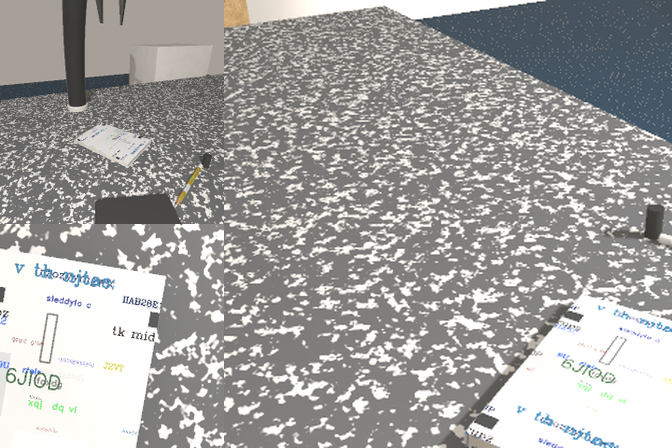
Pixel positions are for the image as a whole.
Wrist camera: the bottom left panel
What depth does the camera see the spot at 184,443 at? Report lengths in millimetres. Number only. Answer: 435
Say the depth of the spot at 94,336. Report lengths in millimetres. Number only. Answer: 410
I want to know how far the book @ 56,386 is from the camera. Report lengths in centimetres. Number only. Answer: 40.8
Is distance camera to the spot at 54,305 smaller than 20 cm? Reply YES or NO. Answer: NO
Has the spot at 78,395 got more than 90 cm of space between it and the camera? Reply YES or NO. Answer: NO
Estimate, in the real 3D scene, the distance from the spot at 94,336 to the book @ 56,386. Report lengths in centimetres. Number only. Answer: 4.5
